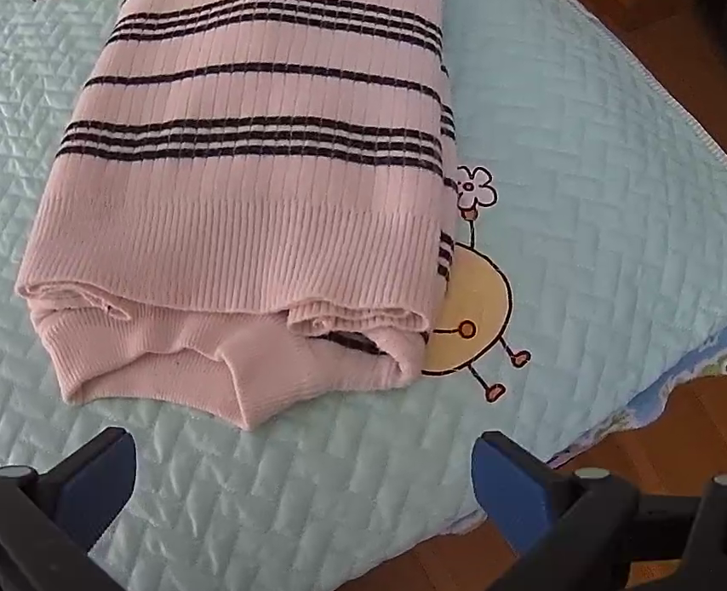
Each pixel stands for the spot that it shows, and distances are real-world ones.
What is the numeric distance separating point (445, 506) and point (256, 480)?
0.10 metres

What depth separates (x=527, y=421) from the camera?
1.077ft

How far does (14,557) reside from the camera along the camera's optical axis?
2.57 inches

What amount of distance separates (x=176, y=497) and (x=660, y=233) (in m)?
0.32

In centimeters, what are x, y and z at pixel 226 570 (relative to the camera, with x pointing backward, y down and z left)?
(-29.6, 14.0, 6.7)

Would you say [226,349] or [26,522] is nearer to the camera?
[26,522]

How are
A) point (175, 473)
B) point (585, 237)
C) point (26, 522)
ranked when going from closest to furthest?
point (26, 522) → point (175, 473) → point (585, 237)

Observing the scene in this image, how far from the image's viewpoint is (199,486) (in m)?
0.31

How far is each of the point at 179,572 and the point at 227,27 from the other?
31.6 cm

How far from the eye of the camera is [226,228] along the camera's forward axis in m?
0.34

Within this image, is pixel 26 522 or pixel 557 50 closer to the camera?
pixel 26 522

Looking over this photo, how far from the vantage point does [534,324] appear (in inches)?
13.52

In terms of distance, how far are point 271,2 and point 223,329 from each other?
0.674ft

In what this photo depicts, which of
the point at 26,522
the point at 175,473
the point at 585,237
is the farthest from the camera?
the point at 585,237

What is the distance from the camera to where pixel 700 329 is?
0.35m

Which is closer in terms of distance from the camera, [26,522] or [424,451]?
[26,522]

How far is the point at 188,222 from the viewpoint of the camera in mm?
337

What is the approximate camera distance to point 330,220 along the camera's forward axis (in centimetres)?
33.8

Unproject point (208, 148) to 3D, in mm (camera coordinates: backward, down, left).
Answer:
(-349, -84, 88)

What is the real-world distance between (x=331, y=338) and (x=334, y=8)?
205mm

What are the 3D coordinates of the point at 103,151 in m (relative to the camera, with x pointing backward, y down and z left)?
(-0.346, -0.085, 0.152)

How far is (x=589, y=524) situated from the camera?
0.269ft

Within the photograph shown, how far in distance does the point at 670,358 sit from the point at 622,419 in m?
0.05
